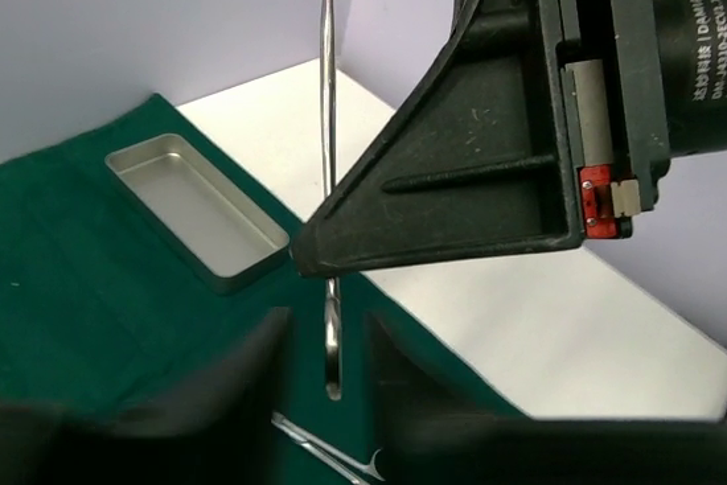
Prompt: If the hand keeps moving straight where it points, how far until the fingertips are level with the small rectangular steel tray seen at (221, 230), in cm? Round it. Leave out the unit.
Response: 28

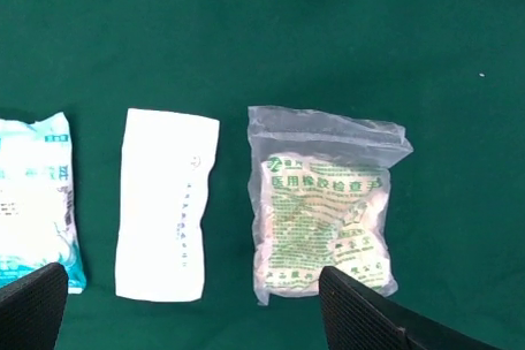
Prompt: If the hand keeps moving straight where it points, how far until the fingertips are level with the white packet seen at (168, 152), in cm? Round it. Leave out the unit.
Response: 11

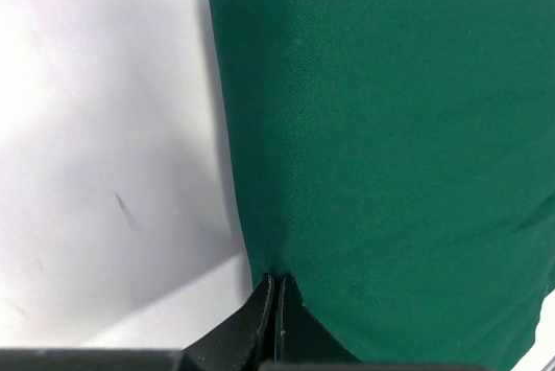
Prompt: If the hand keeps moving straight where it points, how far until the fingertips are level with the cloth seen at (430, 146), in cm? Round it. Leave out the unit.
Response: 8

